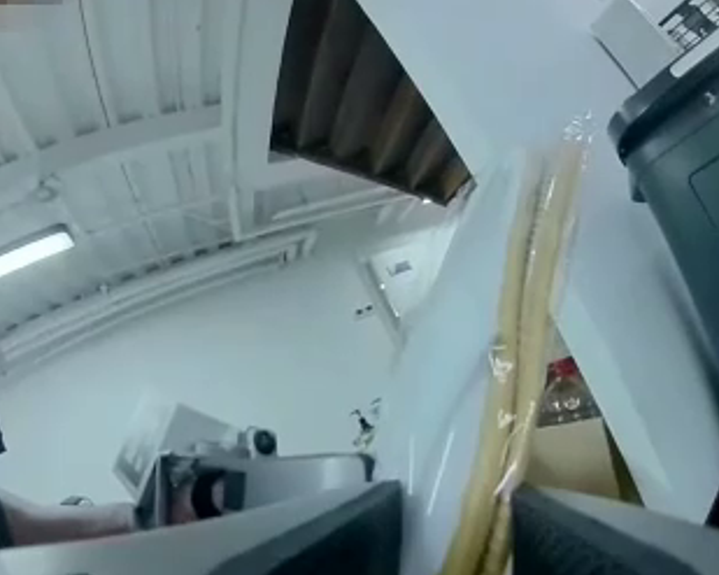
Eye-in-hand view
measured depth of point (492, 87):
77.9cm
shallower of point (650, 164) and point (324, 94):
Point (650, 164)
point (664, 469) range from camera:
47.9cm
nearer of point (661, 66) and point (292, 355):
Point (661, 66)
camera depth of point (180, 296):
293.6cm
